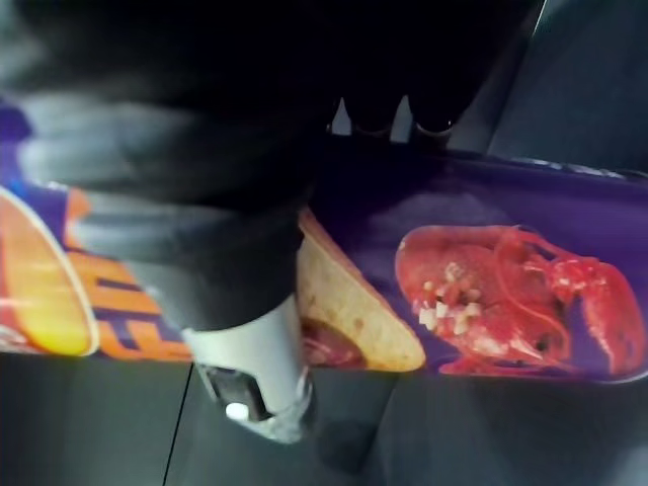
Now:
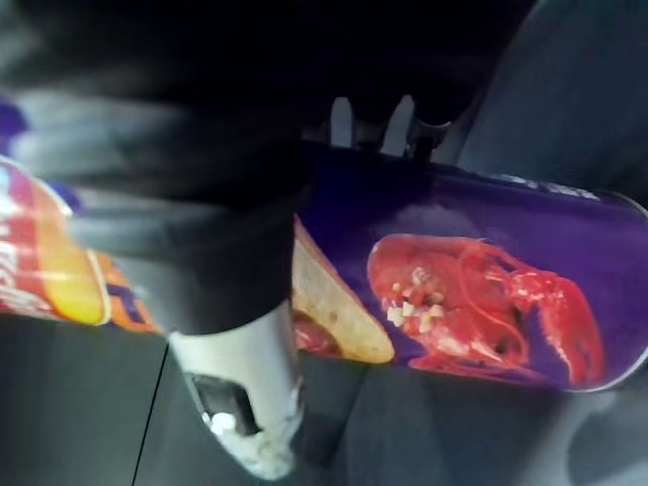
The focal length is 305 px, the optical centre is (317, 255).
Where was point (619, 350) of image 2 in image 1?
out of view
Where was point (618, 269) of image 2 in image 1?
out of view
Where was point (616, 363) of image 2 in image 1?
out of view
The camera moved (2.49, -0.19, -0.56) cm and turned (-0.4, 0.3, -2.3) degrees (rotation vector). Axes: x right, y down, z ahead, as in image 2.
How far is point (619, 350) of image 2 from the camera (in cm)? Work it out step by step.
Same point in image 1: out of view, so can't triangulate
Depth ≈ 9.3 cm
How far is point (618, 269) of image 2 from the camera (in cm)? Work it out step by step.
Same point in image 1: out of view, so can't triangulate
Depth ≈ 8.8 cm
